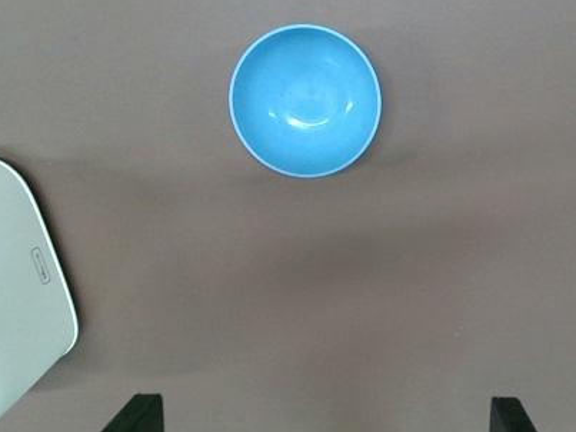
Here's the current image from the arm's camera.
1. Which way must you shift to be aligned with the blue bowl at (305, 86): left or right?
Going by the photo, left.
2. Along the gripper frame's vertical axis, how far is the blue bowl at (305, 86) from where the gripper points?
Move 13.6 centimetres up.
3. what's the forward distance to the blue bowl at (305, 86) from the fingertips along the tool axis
Close to 37.0 centimetres.
